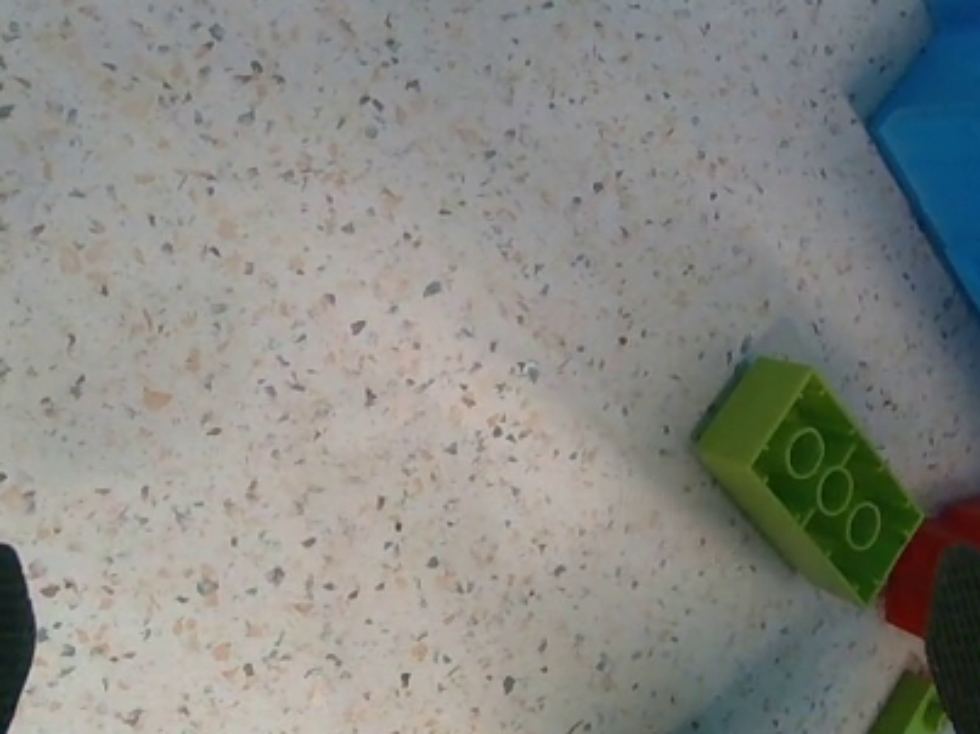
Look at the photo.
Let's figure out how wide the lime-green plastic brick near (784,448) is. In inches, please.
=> 1.4 in
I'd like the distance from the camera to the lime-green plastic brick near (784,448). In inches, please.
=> 9.1 in
